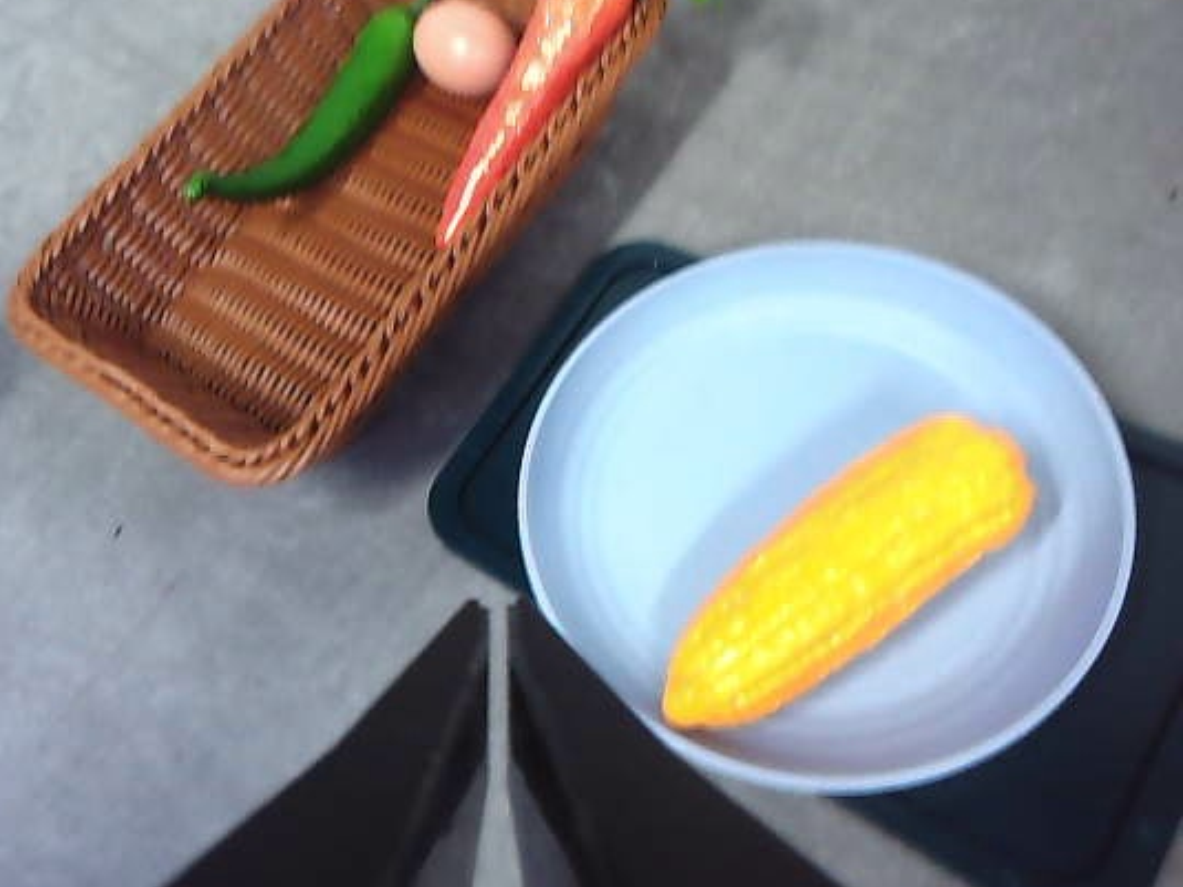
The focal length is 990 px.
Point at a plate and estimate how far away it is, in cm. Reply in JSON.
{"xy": [744, 379], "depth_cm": 39.8}
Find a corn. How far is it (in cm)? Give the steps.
Location: (940, 496)
Edges: (663, 708), (1012, 439)
Size in the image = sqrt((1012 - 663)**2 + (708 - 439)**2) = 441 px
Actual size ~ 13.8 cm
Distance from the camera = focal length * actual size / size in the image = 990 * 13.8 / 441 = 31.0 cm
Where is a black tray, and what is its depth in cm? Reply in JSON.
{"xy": [1066, 817], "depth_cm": 29.9}
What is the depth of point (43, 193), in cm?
58.9
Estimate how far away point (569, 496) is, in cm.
38.3
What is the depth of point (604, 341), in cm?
39.8
